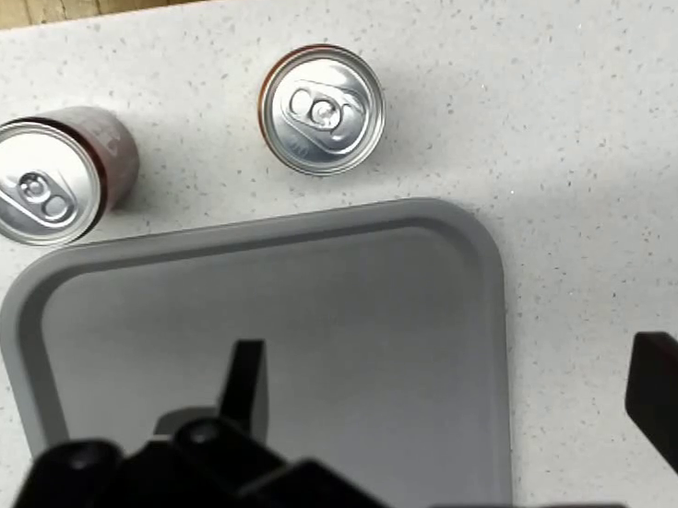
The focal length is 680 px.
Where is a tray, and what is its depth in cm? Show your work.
Location: (289, 331)
Edge pixels: (19, 406), (505, 345)
Size in pixels = √((505 − 19)² + (406 − 345)²) = 490 px
Physical size ≈ 31.2 cm
Depth = focal length × physical size / size in pixels = 680 × 31.2 / 490 = 43.3 cm
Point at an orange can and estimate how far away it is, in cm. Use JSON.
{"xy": [322, 112], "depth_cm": 29.1}
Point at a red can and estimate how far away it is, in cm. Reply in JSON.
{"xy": [44, 183], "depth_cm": 29.2}
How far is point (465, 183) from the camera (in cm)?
41.7
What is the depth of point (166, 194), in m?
0.401
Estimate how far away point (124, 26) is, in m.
0.369
